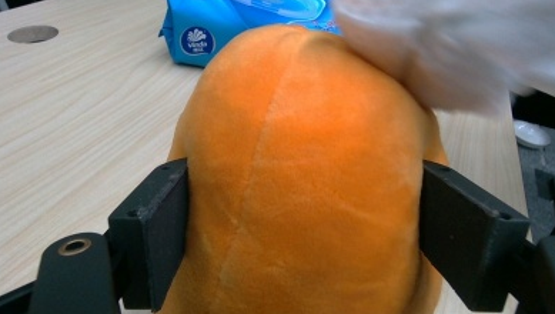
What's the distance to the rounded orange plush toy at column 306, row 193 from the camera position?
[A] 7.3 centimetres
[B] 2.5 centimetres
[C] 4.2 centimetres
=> [A]
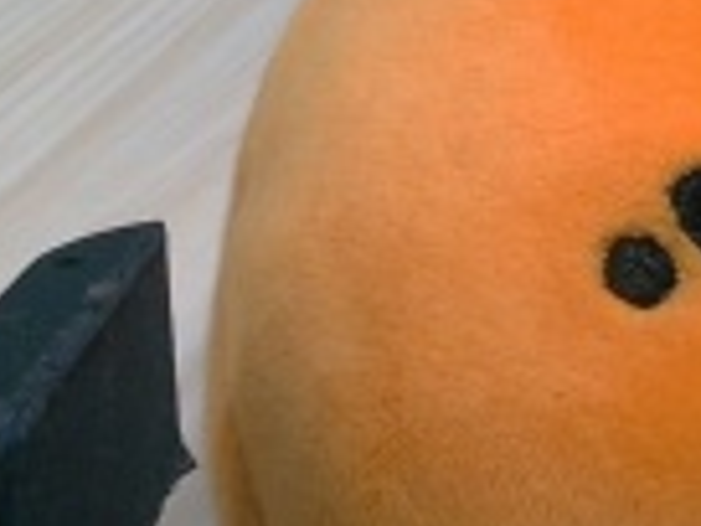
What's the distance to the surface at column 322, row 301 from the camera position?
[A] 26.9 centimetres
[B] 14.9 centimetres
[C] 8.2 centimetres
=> [C]
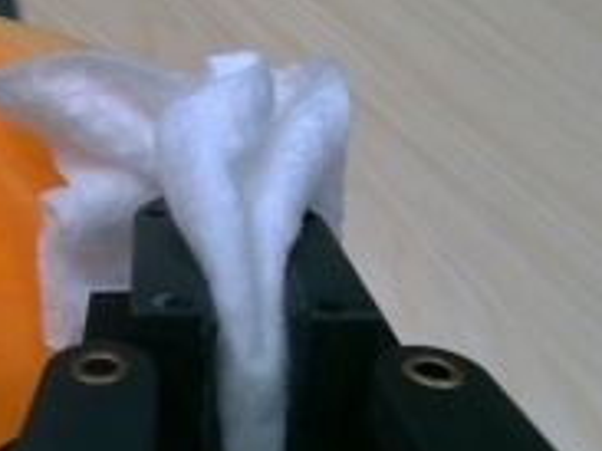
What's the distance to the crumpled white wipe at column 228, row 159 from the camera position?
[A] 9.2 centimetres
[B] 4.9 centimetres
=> [A]
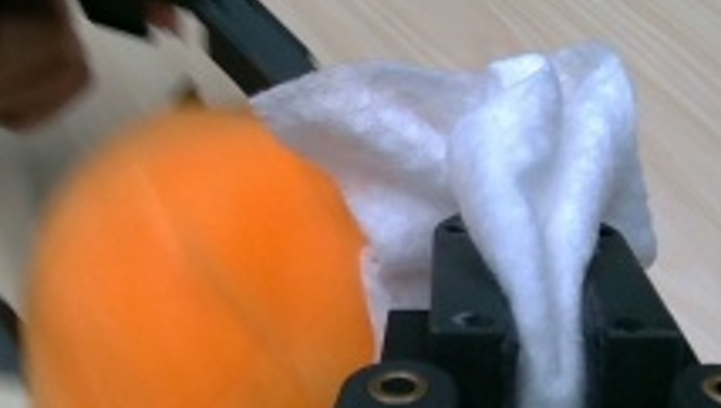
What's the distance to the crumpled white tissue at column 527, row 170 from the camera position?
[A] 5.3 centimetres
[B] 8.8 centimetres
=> [B]
